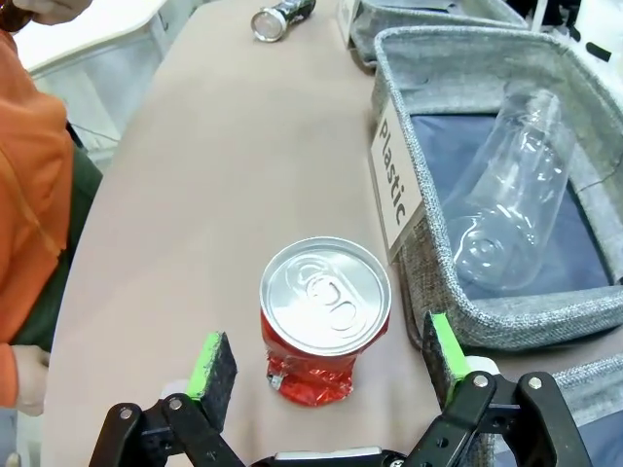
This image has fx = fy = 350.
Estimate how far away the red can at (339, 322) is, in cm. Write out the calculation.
Actual span ~ 4.8 cm
Edge pixels: (261, 322), (387, 322)
Span in the image = 387 - 261 = 126 px
Depth = focal length * actual span / span in the image = 350 * 4.8 / 126 = 13.3 cm
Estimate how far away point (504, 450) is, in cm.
17.7
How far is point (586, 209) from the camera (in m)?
0.263
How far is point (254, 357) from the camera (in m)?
0.240
